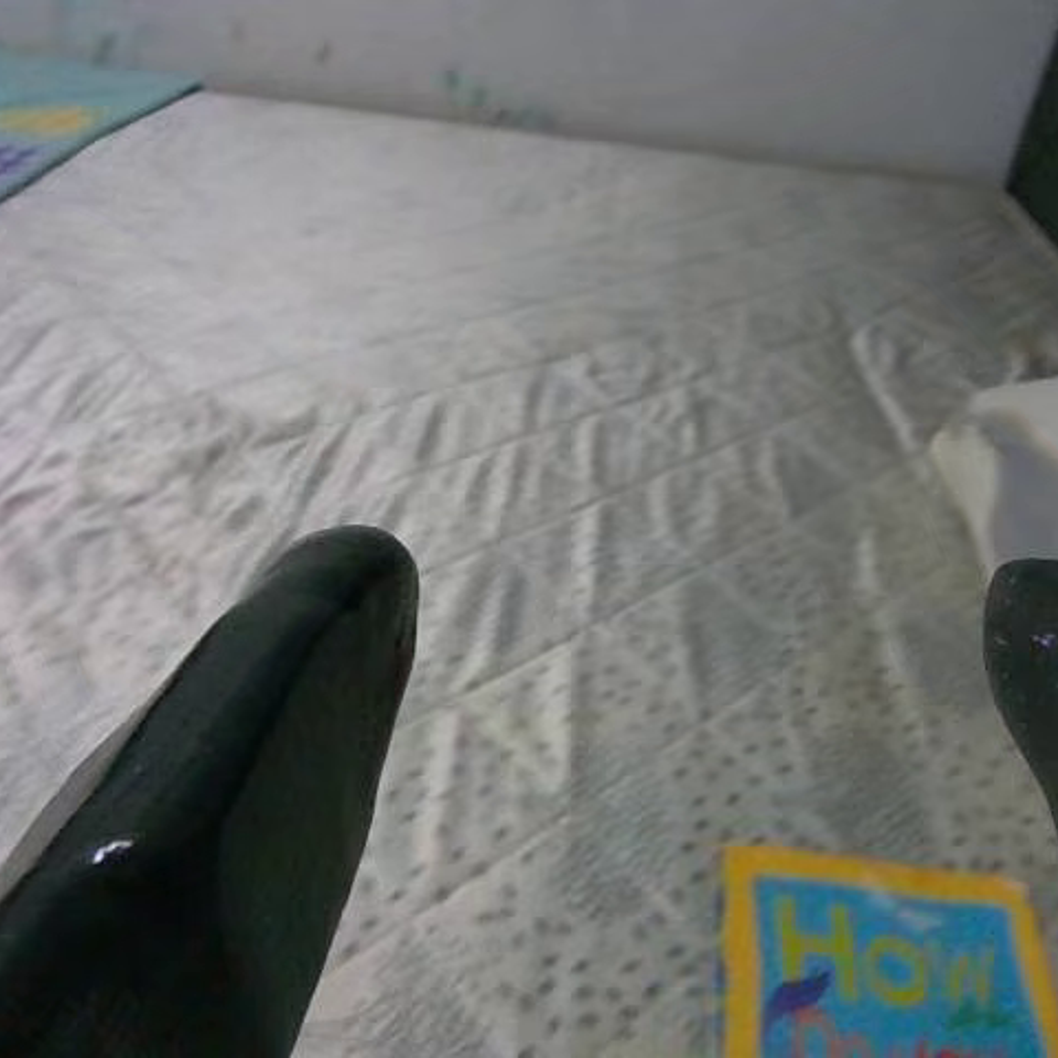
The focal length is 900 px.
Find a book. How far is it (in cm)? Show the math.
Location: (854, 957)
Endpoints: (724, 952), (1043, 952)
Size in the image = 1043 − 724 = 319 px
Real size ≈ 16.0 cm
Distance from the camera = focal length × real size / size in the image = 900 × 16.0 / 319 = 45.1 cm
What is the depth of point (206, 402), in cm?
70.7
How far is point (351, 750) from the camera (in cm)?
8.2
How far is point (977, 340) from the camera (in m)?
0.947
